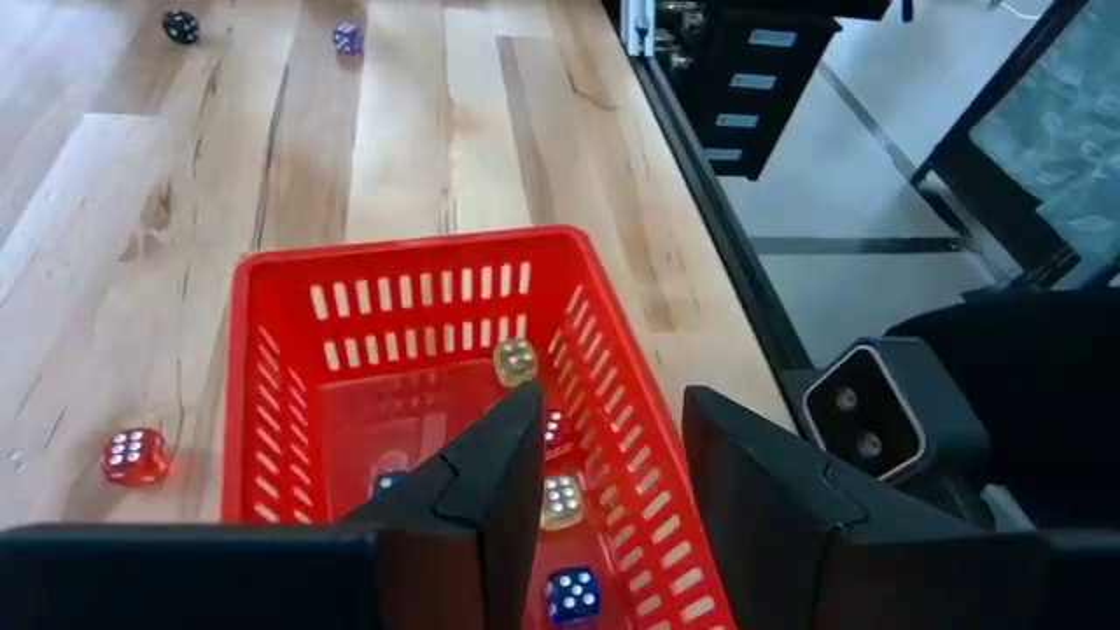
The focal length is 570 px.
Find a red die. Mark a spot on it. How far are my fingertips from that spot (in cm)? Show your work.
Where the fingertips would meet: pixel (616, 418), depth ≈ 11.0 cm
Red die: pixel (135, 457), depth ≈ 17.4 cm
Forward = object depth − fingertip depth = 17.4 − 11.0 = 6.4 cm
Right of the fingertips ≈ -14.3 cm
Down from the fingertips ≈ 2.4 cm
Total distance = √(forward² + right² + down²) = √(6.4² + (-14.3)² + 2.4²) = 15.8 cm
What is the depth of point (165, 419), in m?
0.196
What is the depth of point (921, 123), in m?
2.320
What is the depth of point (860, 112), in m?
2.298
